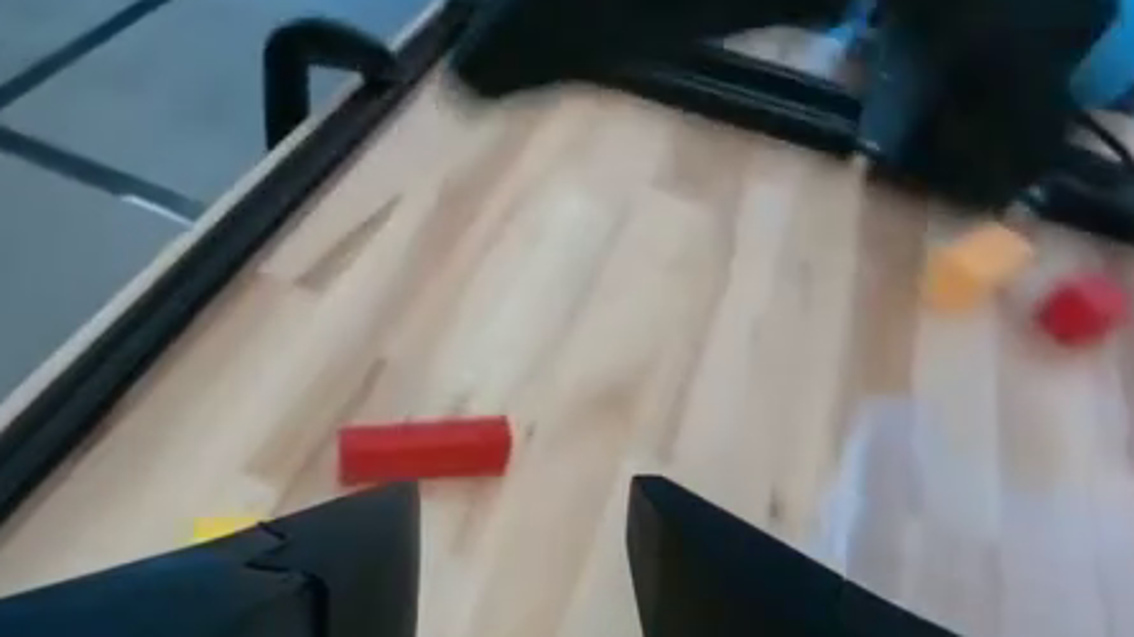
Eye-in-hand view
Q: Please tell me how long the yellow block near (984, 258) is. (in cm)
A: Looks like 6.9cm.
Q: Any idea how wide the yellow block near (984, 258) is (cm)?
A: 3.6cm
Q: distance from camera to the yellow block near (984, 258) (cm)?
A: That's 47.6cm.
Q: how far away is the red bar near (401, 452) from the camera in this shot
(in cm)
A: Maybe 35.9cm.
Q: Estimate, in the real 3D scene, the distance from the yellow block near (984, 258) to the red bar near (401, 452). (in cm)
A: Best guess: 36.6cm.
